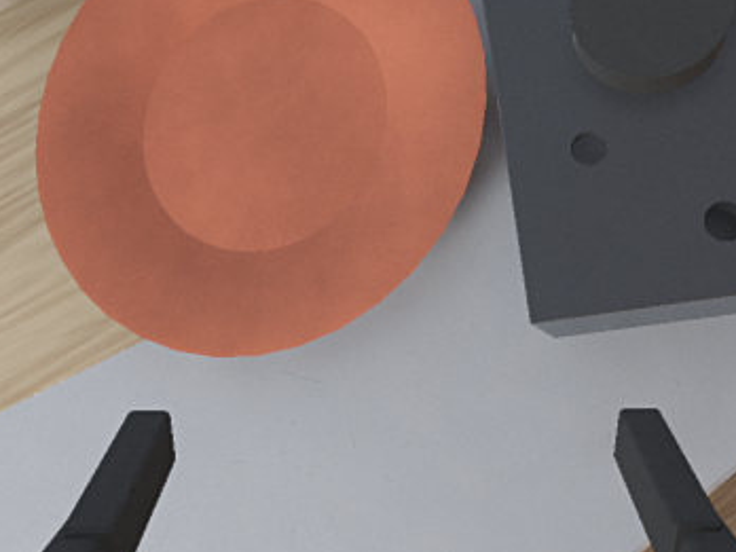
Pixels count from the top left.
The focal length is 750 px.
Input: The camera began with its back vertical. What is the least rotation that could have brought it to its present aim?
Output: 70 degrees.
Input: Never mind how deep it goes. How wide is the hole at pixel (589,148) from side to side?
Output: 0.4 inches.
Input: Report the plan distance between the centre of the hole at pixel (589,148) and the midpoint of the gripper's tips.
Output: 2.8 inches.
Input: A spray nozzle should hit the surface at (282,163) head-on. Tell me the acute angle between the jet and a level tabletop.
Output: 90 degrees.
